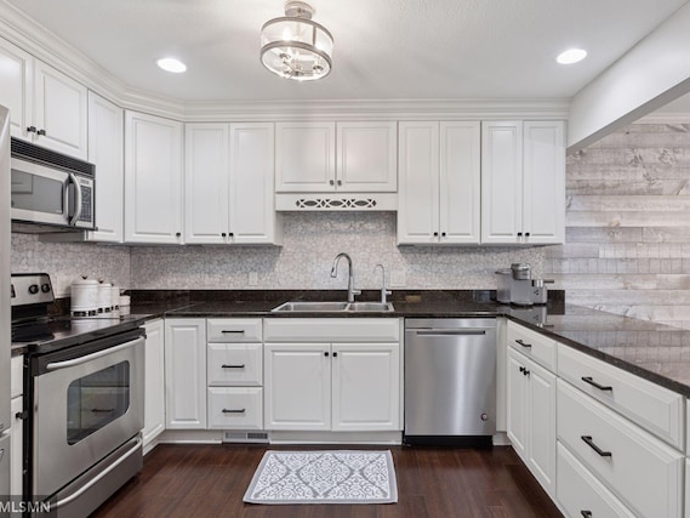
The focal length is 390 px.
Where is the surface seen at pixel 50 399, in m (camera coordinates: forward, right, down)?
(1.69, -1.23, 0.59)

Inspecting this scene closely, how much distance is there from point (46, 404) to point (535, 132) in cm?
331

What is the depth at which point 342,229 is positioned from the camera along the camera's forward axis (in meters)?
3.28

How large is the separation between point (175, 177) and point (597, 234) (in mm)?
3299

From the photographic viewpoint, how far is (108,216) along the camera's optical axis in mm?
2682

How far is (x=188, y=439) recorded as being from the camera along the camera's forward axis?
9.08 feet

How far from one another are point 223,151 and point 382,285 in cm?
161

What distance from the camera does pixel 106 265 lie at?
308 cm

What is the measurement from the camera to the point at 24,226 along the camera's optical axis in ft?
7.22

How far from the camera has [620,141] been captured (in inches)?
119

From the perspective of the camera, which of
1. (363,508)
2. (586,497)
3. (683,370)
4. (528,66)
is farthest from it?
(528,66)

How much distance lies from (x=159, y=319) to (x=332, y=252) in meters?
1.37

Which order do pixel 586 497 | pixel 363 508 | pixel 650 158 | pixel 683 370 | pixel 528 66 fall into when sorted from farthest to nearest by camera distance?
pixel 650 158, pixel 528 66, pixel 363 508, pixel 586 497, pixel 683 370

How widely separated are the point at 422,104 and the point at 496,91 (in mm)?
524

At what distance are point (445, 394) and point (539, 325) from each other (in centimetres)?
85

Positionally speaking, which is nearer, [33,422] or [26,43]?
[33,422]

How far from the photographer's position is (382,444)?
2.66m

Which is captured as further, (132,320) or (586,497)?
(132,320)

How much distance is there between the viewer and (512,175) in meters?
2.90

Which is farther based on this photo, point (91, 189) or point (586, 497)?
point (91, 189)

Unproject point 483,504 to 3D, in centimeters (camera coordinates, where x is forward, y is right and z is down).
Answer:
(201, 72, 127)

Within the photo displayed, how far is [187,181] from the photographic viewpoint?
3022 millimetres

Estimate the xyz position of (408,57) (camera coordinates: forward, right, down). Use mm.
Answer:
(2297, 373, -1182)
